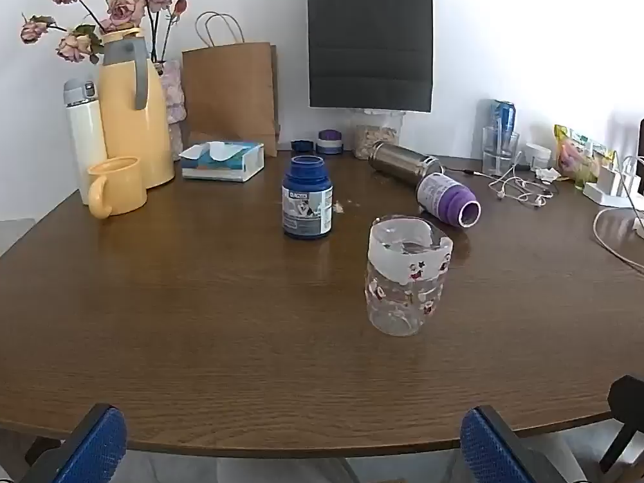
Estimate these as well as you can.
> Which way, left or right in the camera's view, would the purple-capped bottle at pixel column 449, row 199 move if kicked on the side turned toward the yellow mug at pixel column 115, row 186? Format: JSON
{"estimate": "right"}
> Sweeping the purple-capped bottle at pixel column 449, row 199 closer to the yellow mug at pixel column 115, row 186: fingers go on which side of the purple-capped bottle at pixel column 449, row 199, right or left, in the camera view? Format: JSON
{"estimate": "right"}
